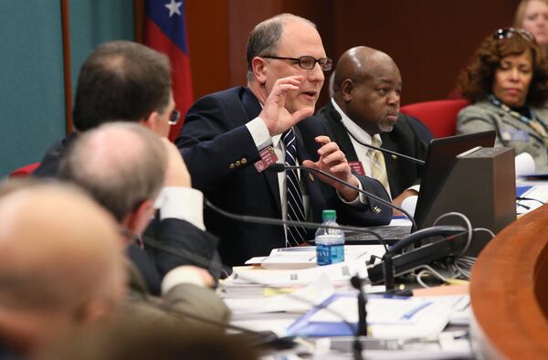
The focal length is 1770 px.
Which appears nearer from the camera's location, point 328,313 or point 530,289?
point 530,289

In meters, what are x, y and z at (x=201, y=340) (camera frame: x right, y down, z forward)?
(-0.06, 0.12, 1.36)

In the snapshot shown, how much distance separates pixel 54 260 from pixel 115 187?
1.41 metres

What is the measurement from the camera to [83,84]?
368 cm

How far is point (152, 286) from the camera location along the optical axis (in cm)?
330

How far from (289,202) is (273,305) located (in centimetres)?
232

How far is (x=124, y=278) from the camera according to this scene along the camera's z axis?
64.2 inches

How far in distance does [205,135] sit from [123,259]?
4.24 m

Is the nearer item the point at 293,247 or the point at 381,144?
the point at 293,247

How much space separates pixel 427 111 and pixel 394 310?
6.33 m

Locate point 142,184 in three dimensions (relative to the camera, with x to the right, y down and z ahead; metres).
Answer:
(-0.21, 0.01, 2.83)

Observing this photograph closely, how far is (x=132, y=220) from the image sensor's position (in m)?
2.85

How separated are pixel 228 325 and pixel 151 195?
2.00 feet

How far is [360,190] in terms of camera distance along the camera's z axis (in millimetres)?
5126

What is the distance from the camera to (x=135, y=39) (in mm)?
9778

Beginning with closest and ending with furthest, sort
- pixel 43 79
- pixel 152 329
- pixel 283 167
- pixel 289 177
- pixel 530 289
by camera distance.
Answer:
pixel 152 329, pixel 530 289, pixel 283 167, pixel 289 177, pixel 43 79

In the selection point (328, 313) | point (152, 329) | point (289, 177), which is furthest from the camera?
point (289, 177)

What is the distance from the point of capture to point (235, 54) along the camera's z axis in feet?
34.9

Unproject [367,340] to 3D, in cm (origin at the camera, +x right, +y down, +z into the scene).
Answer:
(16, 27, 298)

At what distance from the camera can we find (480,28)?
14.2 meters

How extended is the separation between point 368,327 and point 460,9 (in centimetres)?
1129

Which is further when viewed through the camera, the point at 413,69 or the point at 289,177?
the point at 413,69

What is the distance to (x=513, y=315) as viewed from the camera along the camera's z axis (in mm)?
2471
